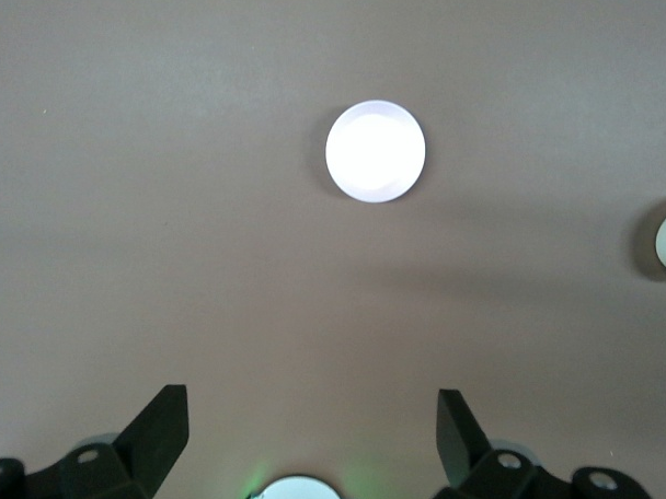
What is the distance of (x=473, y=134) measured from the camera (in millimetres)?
545

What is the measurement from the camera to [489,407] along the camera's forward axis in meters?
0.64

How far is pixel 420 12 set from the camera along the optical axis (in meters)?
0.51

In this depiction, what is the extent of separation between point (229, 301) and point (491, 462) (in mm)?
549

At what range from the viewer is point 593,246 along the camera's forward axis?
22.55 inches

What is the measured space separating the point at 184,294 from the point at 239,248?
110mm

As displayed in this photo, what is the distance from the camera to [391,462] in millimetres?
678

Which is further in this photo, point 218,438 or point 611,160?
point 218,438

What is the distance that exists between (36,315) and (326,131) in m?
0.51

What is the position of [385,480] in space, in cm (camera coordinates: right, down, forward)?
(8.5, 38.1, 68.8)

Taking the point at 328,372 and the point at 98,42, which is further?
the point at 328,372

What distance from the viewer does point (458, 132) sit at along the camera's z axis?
54.6 centimetres

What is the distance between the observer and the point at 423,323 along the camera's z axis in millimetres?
613

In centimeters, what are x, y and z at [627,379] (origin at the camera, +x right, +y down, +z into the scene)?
(43.9, 19.4, 62.0)

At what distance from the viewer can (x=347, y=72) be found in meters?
0.53

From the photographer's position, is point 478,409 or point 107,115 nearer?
point 107,115

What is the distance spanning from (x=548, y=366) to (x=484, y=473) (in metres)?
0.61

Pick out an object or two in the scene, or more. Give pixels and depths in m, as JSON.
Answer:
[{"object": "pink bowl", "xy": [377, 152], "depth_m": 0.546}]
